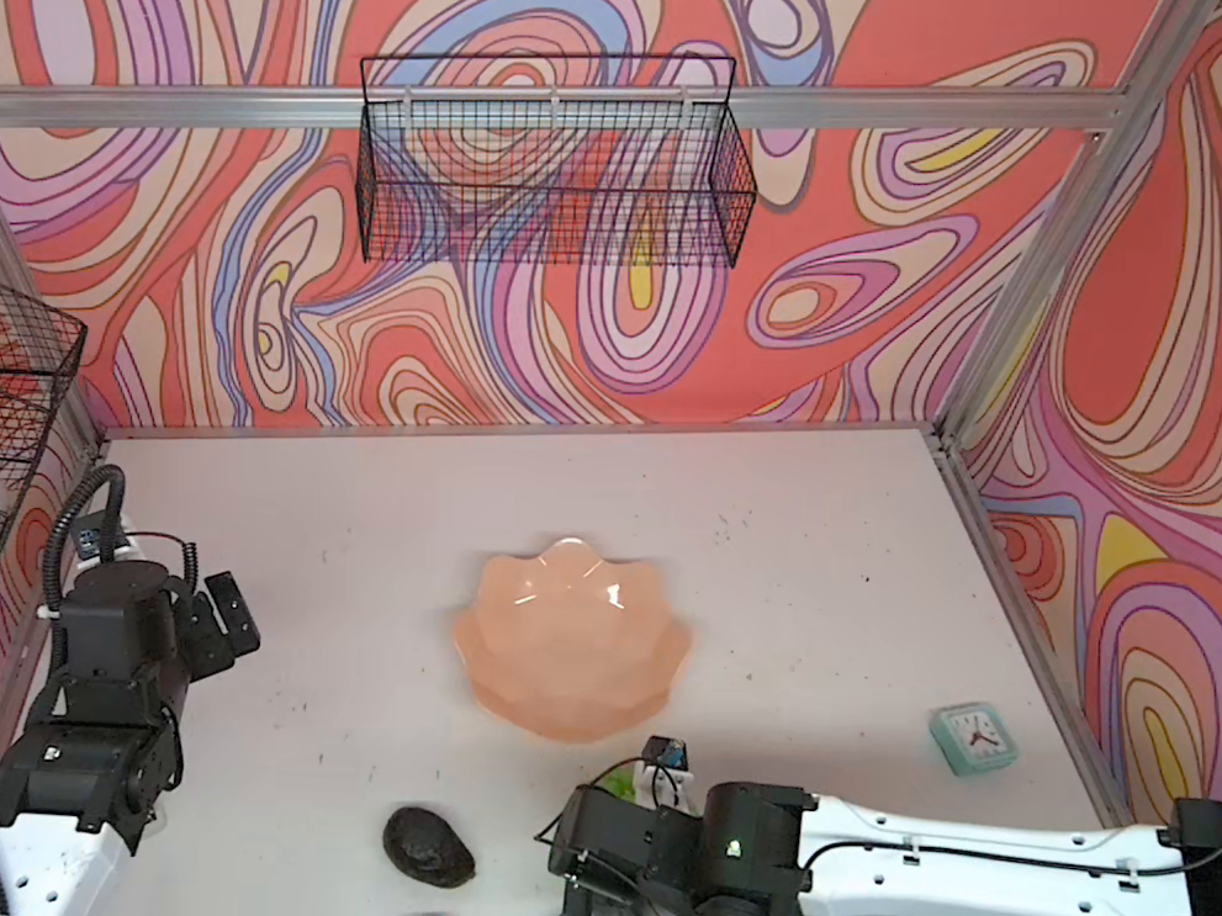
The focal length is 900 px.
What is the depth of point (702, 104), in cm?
90.6
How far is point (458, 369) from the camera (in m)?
1.21
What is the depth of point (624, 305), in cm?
113.8
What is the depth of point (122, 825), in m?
0.51
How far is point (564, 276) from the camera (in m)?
1.11
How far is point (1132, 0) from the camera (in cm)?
86.4
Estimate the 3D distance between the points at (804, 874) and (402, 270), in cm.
82.1
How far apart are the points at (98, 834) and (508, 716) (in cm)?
49.3
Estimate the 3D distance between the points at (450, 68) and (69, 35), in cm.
36.9
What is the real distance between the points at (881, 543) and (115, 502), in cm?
91.0
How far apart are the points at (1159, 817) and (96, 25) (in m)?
1.31
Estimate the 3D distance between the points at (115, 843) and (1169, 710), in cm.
95.7
